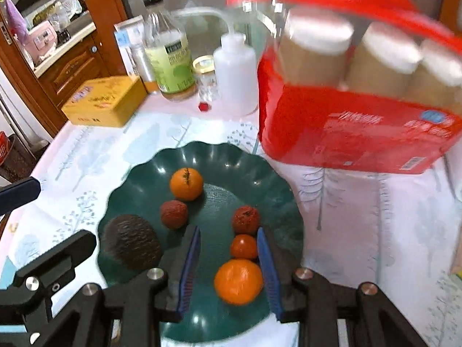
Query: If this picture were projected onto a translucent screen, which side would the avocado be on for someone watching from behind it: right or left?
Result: Right.
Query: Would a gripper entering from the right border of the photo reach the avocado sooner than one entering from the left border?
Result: No.
